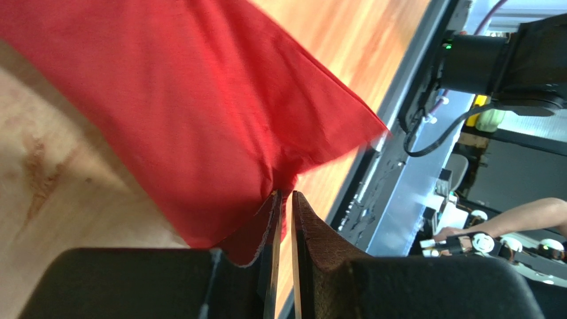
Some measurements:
Query: Can you tell how far pixel (504,153) is from the camera (inches)? Leave out the unit.
Result: 144.4
Query: I'd like the distance from the camera to pixel (402,141). I need it in inches. Leave out the unit.
Result: 13.5
Query: What's the spatial distance between pixel (383,215) and pixel (417,35) (inches)? Leave out the unit.
Result: 8.8
Query: Any idea how far pixel (80,48) is from pixel (402,141) (inches)? Leave out the unit.
Result: 13.0
Query: distance pixel (504,153) and pixel (287,189)
I need it in inches. Leave out the unit.
Result: 176.9
Query: Please report the distance between the lens and pixel (287,189). I need it in inches. Leave out the unit.
Result: 6.1
